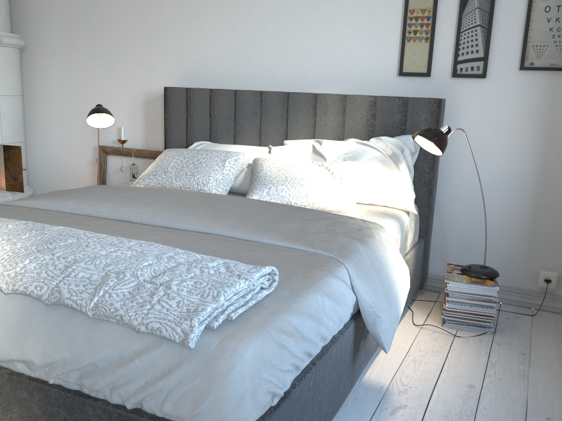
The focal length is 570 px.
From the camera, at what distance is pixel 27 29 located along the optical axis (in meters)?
4.09

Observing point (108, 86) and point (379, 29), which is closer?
point (379, 29)

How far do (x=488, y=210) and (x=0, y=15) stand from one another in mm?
3270

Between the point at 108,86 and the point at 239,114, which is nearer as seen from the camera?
the point at 239,114

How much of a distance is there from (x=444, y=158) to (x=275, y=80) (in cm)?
108

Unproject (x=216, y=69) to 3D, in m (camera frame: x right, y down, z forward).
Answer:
(-0.40, -0.87, 3.52)

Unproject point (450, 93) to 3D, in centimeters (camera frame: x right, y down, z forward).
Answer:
(88, -61, 297)

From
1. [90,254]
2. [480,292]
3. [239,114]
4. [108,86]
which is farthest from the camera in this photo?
[108,86]

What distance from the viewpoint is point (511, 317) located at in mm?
2812

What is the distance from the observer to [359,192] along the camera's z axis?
2.73 m

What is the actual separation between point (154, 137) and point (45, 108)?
3.19 ft

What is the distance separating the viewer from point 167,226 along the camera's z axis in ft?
6.83

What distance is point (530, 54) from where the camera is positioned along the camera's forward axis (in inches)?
109

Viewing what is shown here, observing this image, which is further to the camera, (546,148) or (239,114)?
(239,114)

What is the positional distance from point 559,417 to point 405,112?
1.60 meters

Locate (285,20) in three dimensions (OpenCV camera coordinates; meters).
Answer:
(0.03, -1.09, 3.28)

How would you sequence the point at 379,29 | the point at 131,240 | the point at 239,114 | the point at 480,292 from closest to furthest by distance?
1. the point at 131,240
2. the point at 480,292
3. the point at 379,29
4. the point at 239,114

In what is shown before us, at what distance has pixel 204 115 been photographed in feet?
11.2

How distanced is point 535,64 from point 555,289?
1.14 m

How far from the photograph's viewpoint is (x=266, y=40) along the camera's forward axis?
3346mm

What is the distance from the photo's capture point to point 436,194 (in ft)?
10.1

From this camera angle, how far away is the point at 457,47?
9.51 ft

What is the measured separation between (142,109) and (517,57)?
2308 millimetres
